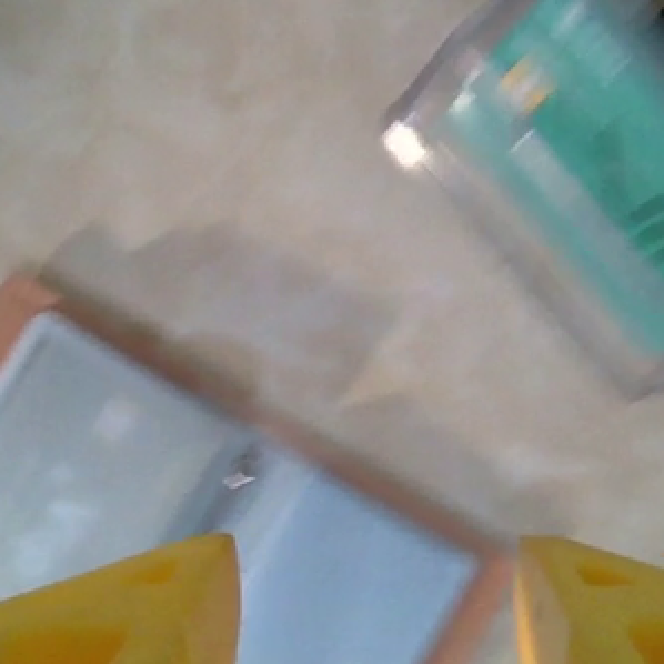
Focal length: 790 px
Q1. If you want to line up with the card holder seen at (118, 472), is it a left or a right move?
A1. left

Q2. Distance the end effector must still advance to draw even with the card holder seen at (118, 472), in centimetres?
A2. around 10.1 cm

